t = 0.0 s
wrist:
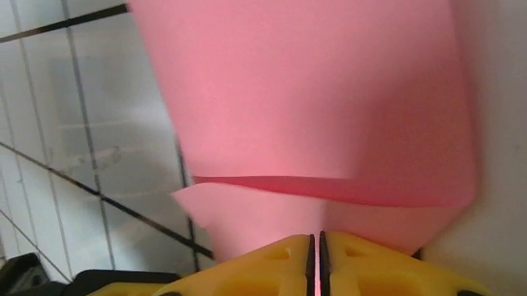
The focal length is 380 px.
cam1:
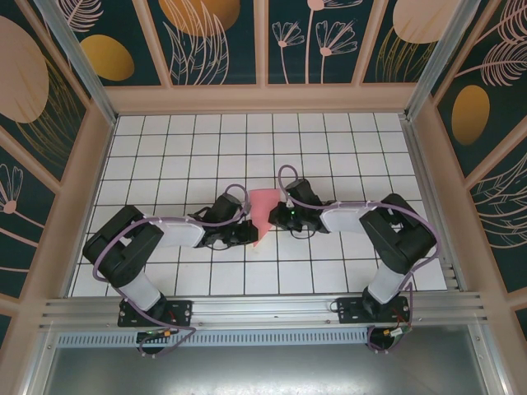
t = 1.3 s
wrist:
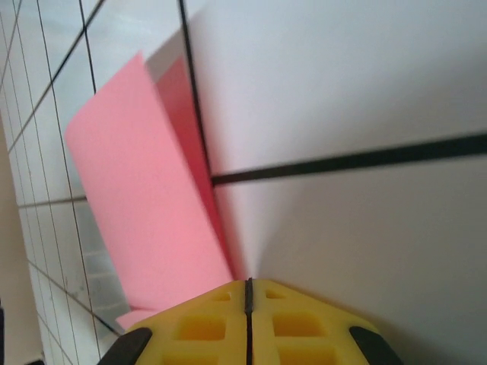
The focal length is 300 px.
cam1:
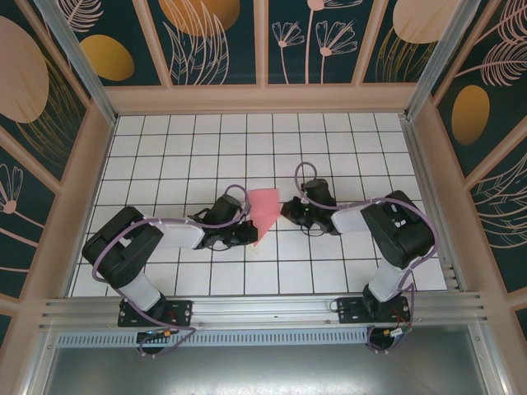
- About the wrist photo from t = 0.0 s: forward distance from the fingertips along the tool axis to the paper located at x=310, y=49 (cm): 2
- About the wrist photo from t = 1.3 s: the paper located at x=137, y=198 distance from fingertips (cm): 7
